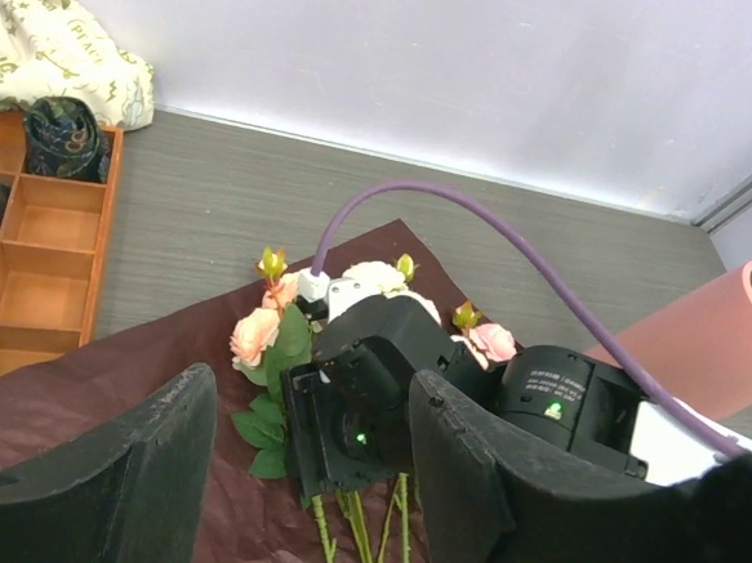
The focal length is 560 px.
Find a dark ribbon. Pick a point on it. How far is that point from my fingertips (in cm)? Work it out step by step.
Where the fingertips would meet: at (310, 379), depth ≈ 14.9 cm
Dark ribbon: at (67, 141), depth ≈ 53.7 cm
Forward = object depth − fingertip depth = 53.7 − 14.9 = 38.8 cm
Right of the fingertips ≈ -24.2 cm
Down from the fingertips ≈ -18.5 cm
Total distance = √(forward² + right² + down²) = √(38.8² + (-24.2)² + (-18.5)²) = 49.3 cm
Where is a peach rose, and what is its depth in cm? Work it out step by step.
Pixel: (253, 338)
Edges: (240, 364), (267, 309)
Apparent span = √((267 − 240)² + (364 − 309)²) = 61 px
Real span ≈ 5.7 cm
Distance from the camera = focal length × real span ÷ apparent span = 560 × 5.7 ÷ 61 = 52.3 cm
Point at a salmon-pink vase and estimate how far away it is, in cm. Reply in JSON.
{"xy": [716, 347], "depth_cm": 42.0}
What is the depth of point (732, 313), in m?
0.409
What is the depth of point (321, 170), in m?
0.737
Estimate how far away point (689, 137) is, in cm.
80.4
